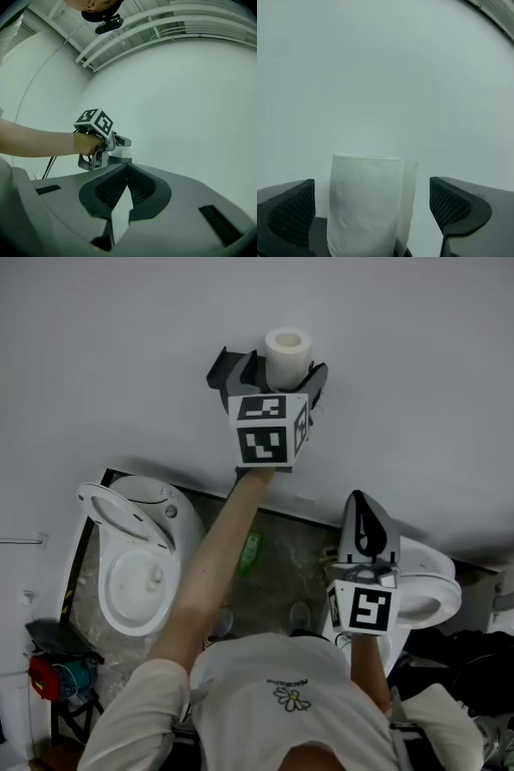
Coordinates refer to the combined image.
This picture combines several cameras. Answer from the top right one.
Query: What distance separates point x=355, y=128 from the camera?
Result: 0.156 m
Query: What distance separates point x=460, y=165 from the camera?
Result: 0.195 m
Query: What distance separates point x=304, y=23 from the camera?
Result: 0.169 m
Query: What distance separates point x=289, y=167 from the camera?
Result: 0.121 m
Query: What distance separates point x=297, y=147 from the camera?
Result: 0.130 m
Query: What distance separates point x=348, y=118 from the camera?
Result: 0.157 m
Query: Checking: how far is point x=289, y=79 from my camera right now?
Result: 0.141 m
